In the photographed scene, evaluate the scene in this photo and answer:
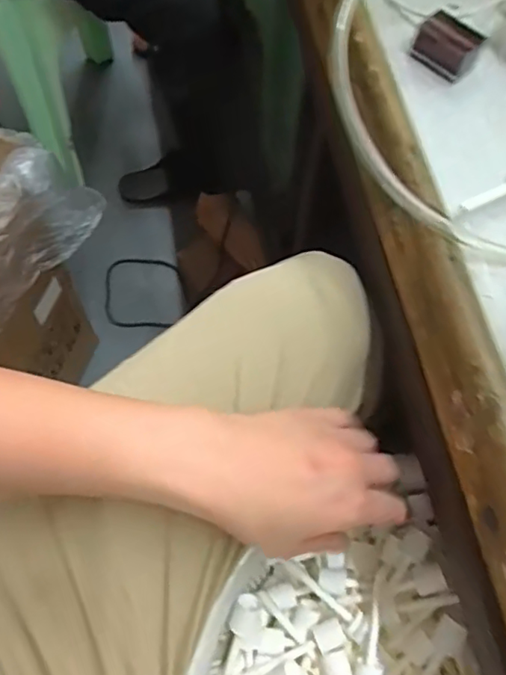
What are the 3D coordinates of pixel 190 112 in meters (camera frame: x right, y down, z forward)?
(-0.118, -0.430, 1.104)

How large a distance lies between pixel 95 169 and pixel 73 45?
27.4 cm

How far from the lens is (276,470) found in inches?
11.24

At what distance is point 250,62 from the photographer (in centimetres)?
101.6

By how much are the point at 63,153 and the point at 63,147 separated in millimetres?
10

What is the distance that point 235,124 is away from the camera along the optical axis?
1.11 meters

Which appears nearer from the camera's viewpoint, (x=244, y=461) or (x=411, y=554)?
(x=244, y=461)

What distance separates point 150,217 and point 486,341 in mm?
956

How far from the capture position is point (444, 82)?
1.231ft

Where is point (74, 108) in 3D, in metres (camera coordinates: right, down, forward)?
(-0.421, -0.539, 1.364)

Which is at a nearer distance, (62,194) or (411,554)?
(411,554)

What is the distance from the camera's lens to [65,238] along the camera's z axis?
0.73 m

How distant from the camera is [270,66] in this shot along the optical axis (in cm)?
100.7

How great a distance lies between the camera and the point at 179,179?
117.1cm

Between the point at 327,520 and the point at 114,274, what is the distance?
2.952ft

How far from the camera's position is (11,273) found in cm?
65.8

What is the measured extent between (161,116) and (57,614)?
1.02 m

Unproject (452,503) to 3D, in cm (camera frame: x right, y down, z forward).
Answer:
(11.6, 9.6, 33.9)

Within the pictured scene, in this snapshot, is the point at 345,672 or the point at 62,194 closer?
the point at 345,672

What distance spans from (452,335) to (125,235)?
3.070 feet

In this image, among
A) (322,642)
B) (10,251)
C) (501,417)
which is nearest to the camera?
(501,417)

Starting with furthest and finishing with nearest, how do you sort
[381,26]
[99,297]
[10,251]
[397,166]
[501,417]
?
[99,297]
[10,251]
[381,26]
[397,166]
[501,417]

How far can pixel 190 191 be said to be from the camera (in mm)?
1174
